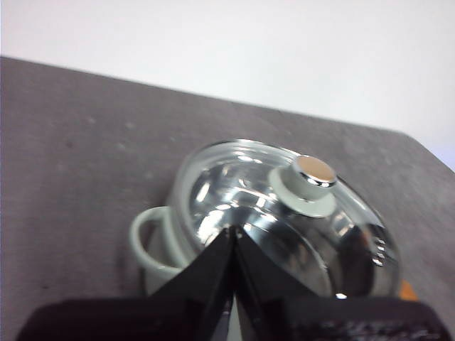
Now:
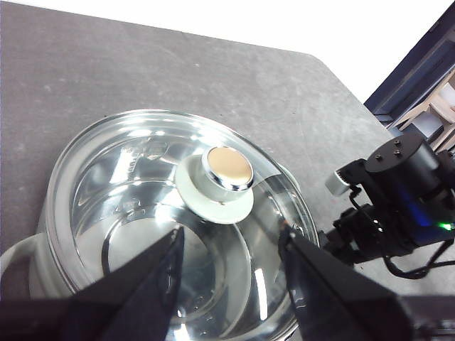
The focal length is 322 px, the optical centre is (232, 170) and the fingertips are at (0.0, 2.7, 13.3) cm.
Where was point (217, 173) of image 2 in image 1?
[305, 172]
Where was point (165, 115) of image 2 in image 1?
[262, 147]
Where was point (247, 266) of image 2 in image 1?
[324, 275]
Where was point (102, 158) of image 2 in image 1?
[215, 173]
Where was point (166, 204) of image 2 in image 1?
[254, 225]
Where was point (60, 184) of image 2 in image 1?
[185, 177]
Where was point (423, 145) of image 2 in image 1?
out of view
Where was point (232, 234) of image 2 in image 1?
[308, 251]
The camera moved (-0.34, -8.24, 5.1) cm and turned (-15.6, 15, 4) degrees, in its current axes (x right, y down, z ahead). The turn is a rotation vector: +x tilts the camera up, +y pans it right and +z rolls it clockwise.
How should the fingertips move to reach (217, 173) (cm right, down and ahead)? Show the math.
In image 1: (305, 172)
Lens distortion: small
With the camera's turn undone = (305, 172) rotated by (15.6, -15, -4) degrees = (217, 81)
Shift in y = 81 - 173 = -92 px
Pixels from centre = 81 - 170 = -89 px
Depth = (focal length * move down - pixels from centre * move ahead) / shift = (322 * (-8.24) - (-89) * 5.1) / (-92) = (-2653.28 - (-453.9)) / (-92) = -2199.38 / (-92) = 23.9 cm
Right of the camera = (x - centre x) * depth / focal length = (217 - 232) * 23.9 / 322 = -1.1 cm
Down from the camera = (y - centre y) * depth / focal length = (173 - 170) * 23.9 / 322 = 0.2 cm
From the fingertips = (right, down, depth) - fingertips = (-1.1, 0.2, 23.9) - (0.0, 2.7, 13.3) = (-1.1, -2.5, 10.6) cm
Between the fingers? no
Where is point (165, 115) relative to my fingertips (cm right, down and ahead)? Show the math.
In image 1: (262, 147)
Lens distortion: small
With the camera's turn undone = (262, 147) rotated by (15.6, -15, -4) degrees = (171, 54)
Shift in y = 54 - 115 = -61 px
Pixels from centre = 54 - 170 = -116 px
Depth = (focal length * move down - pixels from centre * move ahead) / shift = (322 * (-8.24) - (-116) * 5.1) / (-61) = (-2653.28 - (-591.6)) / (-61) = -2061.68 / (-61) = 33.8 cm
Right of the camera = (x - centre x) * depth / focal length = (165 - 232) * 33.8 / 322 = -7.0 cm
Down from the camera = (y - centre y) * depth / focal length = (115 - 170) * 33.8 / 322 = -5.8 cm
From the fingertips = (right, down, depth) - fingertips = (-7.0, -5.8, 33.8) - (0.0, 2.7, 13.3) = (-7.0, -8.5, 20.5) cm
Between the fingers? no
